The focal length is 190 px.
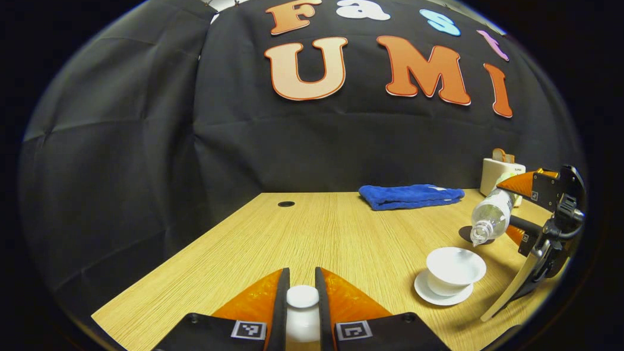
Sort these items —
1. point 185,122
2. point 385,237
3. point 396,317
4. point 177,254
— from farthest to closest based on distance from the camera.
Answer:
point 185,122 → point 385,237 → point 177,254 → point 396,317

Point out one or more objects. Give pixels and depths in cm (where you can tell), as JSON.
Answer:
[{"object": "cup", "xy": [455, 268]}, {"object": "lid", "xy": [303, 297], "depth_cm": 9.3}, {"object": "table", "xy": [335, 234], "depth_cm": 39.6}, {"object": "bottle", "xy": [488, 215]}]

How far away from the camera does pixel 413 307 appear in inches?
6.06

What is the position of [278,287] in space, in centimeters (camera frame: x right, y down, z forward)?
(-2.1, 8.3, 10.2)

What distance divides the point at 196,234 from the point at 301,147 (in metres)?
0.535

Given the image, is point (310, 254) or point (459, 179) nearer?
point (310, 254)

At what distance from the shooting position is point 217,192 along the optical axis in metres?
0.692

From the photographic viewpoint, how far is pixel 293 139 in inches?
26.95

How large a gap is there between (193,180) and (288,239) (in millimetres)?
458

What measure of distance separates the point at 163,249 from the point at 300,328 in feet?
1.907

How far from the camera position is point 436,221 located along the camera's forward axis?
1.331ft

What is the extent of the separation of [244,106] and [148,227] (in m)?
0.586

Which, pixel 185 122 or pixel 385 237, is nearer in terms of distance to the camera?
pixel 385 237

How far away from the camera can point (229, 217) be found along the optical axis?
49.1 cm

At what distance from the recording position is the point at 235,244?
13.36 inches

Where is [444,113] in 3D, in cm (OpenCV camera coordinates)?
(50.2, -27.8, 55.2)

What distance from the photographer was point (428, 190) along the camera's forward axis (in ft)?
1.845

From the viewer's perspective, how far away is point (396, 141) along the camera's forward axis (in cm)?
62.7
